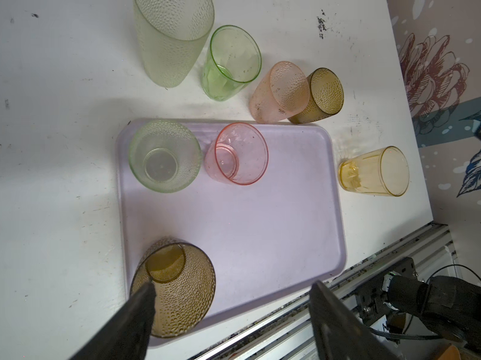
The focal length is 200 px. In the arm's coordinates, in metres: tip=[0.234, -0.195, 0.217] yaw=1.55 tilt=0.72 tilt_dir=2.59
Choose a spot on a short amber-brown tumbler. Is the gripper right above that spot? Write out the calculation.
Short amber-brown tumbler: at (326, 101)
Going straight down, the gripper lands at: (169, 235)
Gap right in the image ≈ 0.223 m
Gap up in the image ≈ 0.189 m
Image right, in the arm's axes = (cos(yaw), sin(yaw)) = (cos(1.55), sin(1.55)) = (0.021, 1.000)
Image up, in the arm's axes = (-sin(yaw), cos(yaw)) = (-1.000, 0.021)
Move = gap right × image right + gap up × image up = 0.223 × (0.021, 1.000) + 0.189 × (-1.000, 0.021) = (-0.184, 0.227) m
Goal = tip + move = (0.234, -0.195) + (-0.184, 0.227) = (0.050, 0.032) m
Distance to move = √((-0.184)² + 0.227²) = 0.292 m
Lined up (within 0.02 m)? 0.292 ≥ 0.02, so no
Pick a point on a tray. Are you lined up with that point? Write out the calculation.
Tray: at (267, 228)
Going straight down, the gripper lands at: (169, 235)
Gap right in the image ≈ 0.160 m
Gap up in the image ≈ 0.001 m
Image right, in the arm's axes = (cos(yaw), sin(yaw)) = (cos(1.55), sin(1.55)) = (0.021, 1.000)
Image up, in the arm's axes = (-sin(yaw), cos(yaw)) = (-1.000, 0.021)
Move = gap right × image right + gap up × image up = 0.160 × (0.021, 1.000) + 0.001 × (-1.000, 0.021) = (0.002, 0.160) m
Goal = tip + move = (0.234, -0.195) + (0.002, 0.160) = (0.236, -0.035) m
Distance to move = √(0.002² + 0.160²) = 0.160 m
Lined up (within 0.02 m)? 0.160 ≥ 0.02, so no
